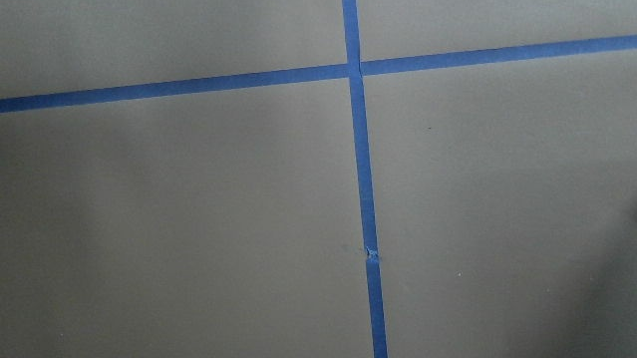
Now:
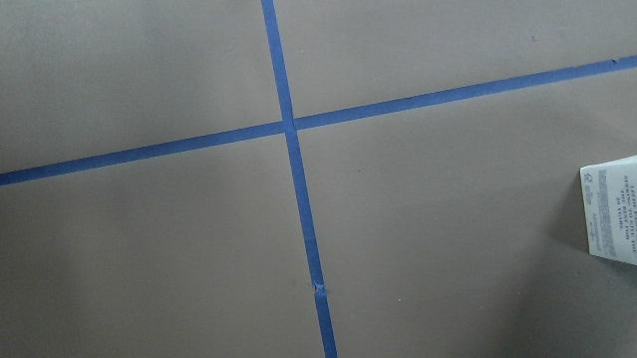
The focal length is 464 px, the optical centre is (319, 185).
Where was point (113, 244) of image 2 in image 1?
[145, 187]
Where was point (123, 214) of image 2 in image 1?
[158, 155]
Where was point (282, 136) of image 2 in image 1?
[345, 80]
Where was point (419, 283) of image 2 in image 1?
[482, 259]
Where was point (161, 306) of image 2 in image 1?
[195, 260]
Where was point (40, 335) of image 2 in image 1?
[58, 280]
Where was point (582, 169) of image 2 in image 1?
out of view
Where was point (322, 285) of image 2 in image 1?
[375, 252]
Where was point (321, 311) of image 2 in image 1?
[371, 280]
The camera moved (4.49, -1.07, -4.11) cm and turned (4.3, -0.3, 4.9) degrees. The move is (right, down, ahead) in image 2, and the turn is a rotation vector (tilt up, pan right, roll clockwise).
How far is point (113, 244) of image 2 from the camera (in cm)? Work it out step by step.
Match in image 1: (145, 187)
Lens distortion: small
With the camera's turn undone = (145, 187) rotated by (-4.3, 0.3, -4.9) degrees = (149, 237)
Parallax in x = 149 - 113 = 36 px
Pixels from centre = 149 - 319 = -170 px
Depth = (focal length × move right - pixels from centre × move ahead) / parallax = (464 × 4.49 - (-170) × (-4.11)) / 36 = (2083.36 - 698.7) / 36 = 1384.66 / 36 = 38.5 cm
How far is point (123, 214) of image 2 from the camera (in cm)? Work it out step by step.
Match in image 1: (158, 155)
Lens distortion: small
With the camera's turn undone = (158, 155) rotated by (-4.3, 0.3, -4.9) degrees = (160, 204)
Parallax in x = 160 - 123 = 37 px
Pixels from centre = 160 - 319 = -159 px
Depth = (focal length × move right - pixels from centre × move ahead) / parallax = (464 × 4.49 - (-159) × (-4.11)) / 37 = (2083.36 - 653.49) / 37 = 1429.87 / 37 = 38.6 cm
